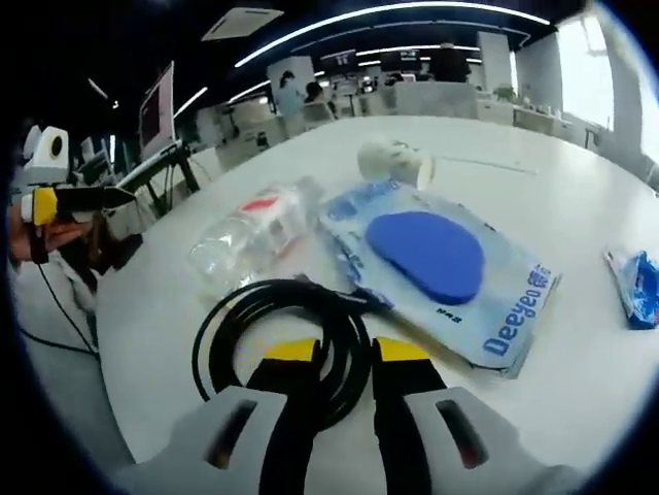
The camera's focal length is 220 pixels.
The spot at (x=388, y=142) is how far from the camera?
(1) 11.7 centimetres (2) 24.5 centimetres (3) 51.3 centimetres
2

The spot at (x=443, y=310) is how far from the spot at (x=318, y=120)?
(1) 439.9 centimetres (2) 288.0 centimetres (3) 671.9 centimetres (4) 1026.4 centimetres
2

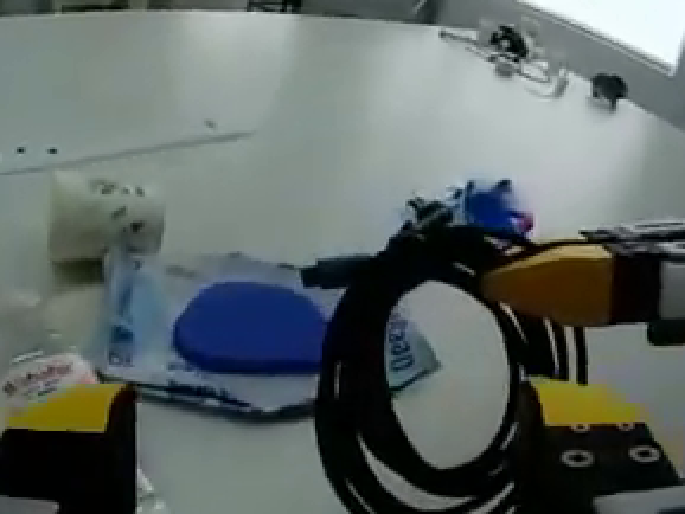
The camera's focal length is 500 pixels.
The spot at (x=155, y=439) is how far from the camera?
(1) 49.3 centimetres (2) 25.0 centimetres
2

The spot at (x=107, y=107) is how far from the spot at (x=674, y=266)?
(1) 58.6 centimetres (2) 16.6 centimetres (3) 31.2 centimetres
1

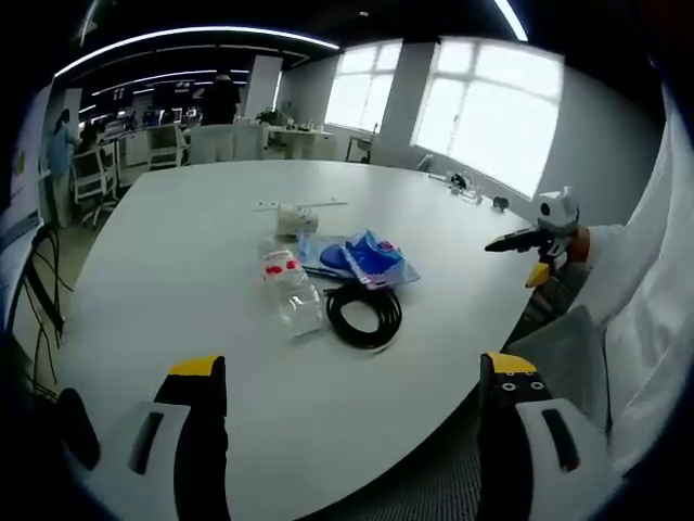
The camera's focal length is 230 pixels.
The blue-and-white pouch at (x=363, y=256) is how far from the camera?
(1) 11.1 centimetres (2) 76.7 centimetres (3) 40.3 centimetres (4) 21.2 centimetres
3

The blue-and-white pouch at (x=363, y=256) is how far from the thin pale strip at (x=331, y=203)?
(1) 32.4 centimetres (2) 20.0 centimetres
1

